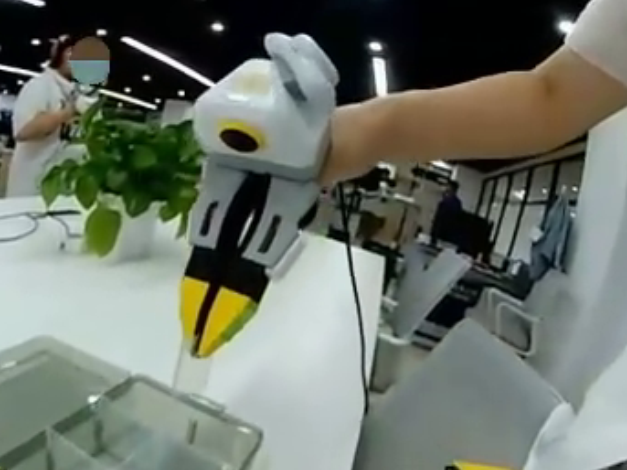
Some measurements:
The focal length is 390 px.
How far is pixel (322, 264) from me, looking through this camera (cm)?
119.3 cm.
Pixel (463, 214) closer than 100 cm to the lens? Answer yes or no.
No.
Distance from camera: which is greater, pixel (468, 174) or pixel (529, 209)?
Pixel (468, 174).
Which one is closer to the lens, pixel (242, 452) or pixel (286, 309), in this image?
Pixel (242, 452).
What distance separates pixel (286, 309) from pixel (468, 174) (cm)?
592.3 cm.
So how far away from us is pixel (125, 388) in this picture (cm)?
25.1 cm.
